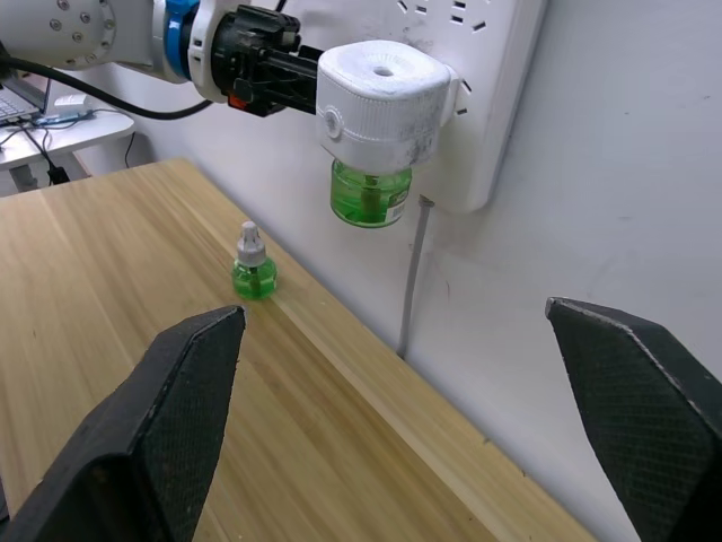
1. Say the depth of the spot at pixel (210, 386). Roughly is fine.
The spot at pixel (210, 386) sits about 8 cm away.
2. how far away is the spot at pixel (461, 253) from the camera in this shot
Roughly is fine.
About 31 cm from the camera.
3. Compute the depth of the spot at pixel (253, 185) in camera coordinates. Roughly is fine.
55 cm from the camera.
